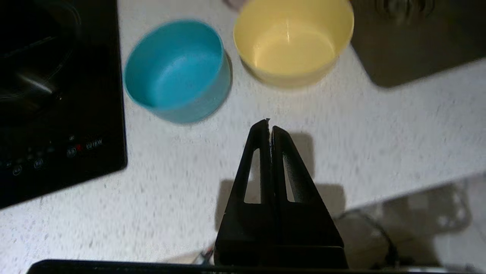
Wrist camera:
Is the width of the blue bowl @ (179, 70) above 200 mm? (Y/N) N
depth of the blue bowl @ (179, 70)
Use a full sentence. The range from the camera to the blue bowl @ (179, 70) is 31 cm.
